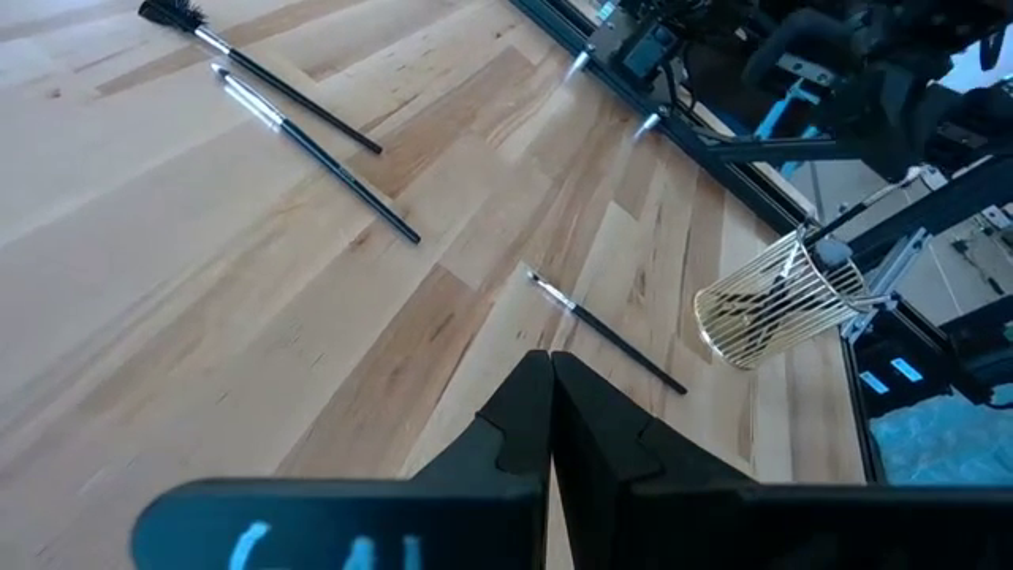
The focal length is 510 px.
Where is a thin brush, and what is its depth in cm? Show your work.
Position in the image: (238, 87)
Edges: (211, 65), (420, 237)
Span in the image = sqrt((420 - 211)^2 + (237 - 65)^2) = 271 px
Physical span: about 15.8 cm
Depth = focal length * physical span / span in the image = 510 * 15.8 / 271 = 29.7 cm
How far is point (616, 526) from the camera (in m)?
0.064
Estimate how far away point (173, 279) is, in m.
0.224
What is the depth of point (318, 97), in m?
0.333
